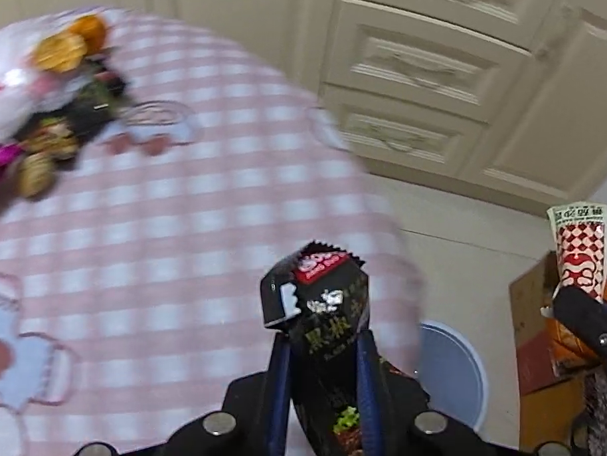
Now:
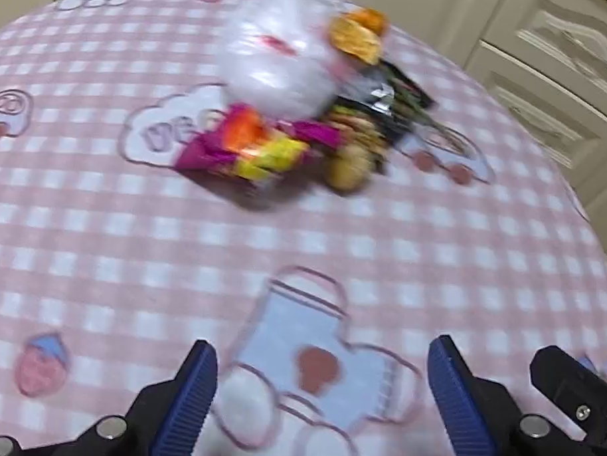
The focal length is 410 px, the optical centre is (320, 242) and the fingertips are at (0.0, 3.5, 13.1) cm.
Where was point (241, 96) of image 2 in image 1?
out of view
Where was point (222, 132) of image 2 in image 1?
out of view
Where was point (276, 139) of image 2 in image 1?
out of view
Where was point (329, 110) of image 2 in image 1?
[29, 127]
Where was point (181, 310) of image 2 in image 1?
out of view
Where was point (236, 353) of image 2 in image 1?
out of view
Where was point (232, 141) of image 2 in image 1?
out of view
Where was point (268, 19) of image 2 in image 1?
out of view
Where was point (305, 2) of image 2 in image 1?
[22, 36]
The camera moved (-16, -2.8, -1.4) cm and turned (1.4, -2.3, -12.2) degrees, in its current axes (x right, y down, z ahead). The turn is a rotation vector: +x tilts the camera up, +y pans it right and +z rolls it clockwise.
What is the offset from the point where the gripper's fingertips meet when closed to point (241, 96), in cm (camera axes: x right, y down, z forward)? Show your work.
Same point in image 1: out of view, so can't triangulate
Depth by eye ≈ 19.8 cm
Right of the camera ≈ -4.1 cm
Down from the camera ≈ -7.5 cm
From the fingertips = (right, down, depth) − fingertips = (-4.1, -7.5, 19.8) − (0.0, 3.5, 13.1) = (-4.1, -11.0, 6.7) cm
Between the fingers? no
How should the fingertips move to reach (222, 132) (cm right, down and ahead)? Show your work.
Same point in image 1: out of view, so can't triangulate
Depth by eye ≈ 18.1 cm
Right of the camera ≈ -4.5 cm
Down from the camera ≈ -5.1 cm
From the fingertips = (right, down, depth) − fingertips = (-4.5, -5.1, 18.1) − (0.0, 3.5, 13.1) = (-4.5, -8.6, 5.0) cm
Between the fingers? no
